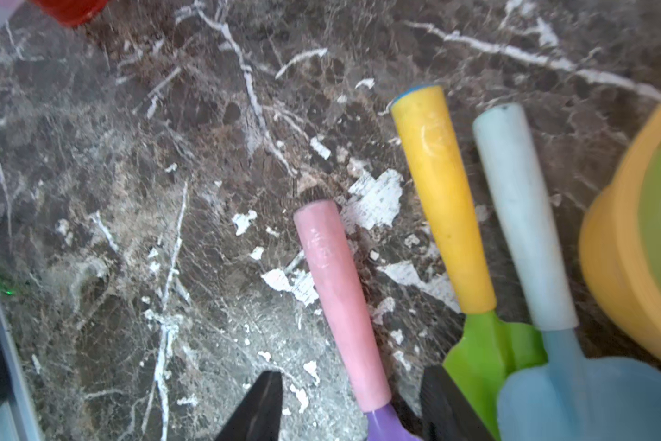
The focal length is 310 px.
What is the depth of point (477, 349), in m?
0.146
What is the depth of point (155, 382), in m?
0.203
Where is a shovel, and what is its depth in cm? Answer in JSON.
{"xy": [597, 422], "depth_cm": 13.0}
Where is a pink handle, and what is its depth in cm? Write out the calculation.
Pixel: (317, 219)
Endpoints: (324, 312), (364, 299)
Span in pixels = sqrt((364 - 324)^2 + (312 - 299)^2) = 42 px
Actual span ≈ 2.2 cm
Distance = focal length * actual span / span in pixels = 310 * 2.2 / 42 = 16.2 cm
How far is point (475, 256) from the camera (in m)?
0.141
